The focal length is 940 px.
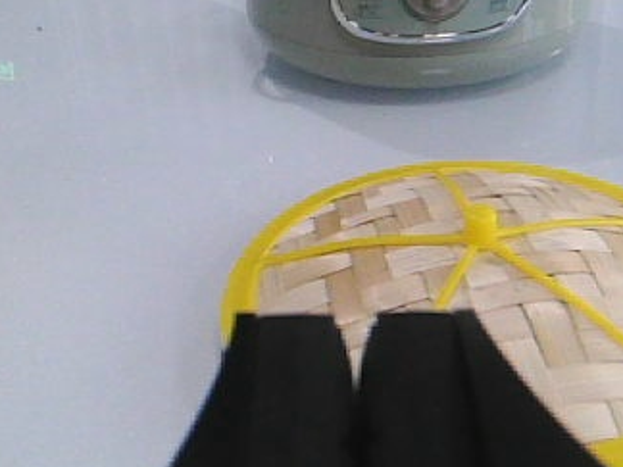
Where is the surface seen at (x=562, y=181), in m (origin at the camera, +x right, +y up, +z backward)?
(0.125, 0.026, -0.470)

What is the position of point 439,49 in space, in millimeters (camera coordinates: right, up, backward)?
(78, 112, -565)

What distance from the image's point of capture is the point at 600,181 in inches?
18.49

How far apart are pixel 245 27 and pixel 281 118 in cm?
17.2

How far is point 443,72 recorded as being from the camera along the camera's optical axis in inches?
22.75

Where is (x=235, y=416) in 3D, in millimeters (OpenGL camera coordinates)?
(-7, -18, -97)

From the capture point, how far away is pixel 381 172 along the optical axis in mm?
491

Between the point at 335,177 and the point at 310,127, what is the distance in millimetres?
64

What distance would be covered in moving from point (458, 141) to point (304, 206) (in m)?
0.137

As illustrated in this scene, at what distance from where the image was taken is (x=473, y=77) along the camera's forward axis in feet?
1.931

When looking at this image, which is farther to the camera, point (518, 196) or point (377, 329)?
point (518, 196)

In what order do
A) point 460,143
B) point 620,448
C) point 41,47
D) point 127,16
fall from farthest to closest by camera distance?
point 127,16
point 41,47
point 460,143
point 620,448

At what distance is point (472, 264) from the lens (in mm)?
382

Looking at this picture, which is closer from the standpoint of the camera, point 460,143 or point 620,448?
point 620,448

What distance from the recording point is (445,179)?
0.467m

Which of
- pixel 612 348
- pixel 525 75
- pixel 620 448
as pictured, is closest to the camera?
pixel 620 448

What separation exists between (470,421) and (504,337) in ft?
0.858

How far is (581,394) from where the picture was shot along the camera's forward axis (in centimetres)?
33.4

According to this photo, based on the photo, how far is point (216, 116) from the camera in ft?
1.990

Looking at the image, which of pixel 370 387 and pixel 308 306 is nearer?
pixel 370 387

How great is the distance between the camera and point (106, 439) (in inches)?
14.61

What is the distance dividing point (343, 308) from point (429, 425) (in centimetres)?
27.7

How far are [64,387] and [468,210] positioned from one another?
0.602 feet
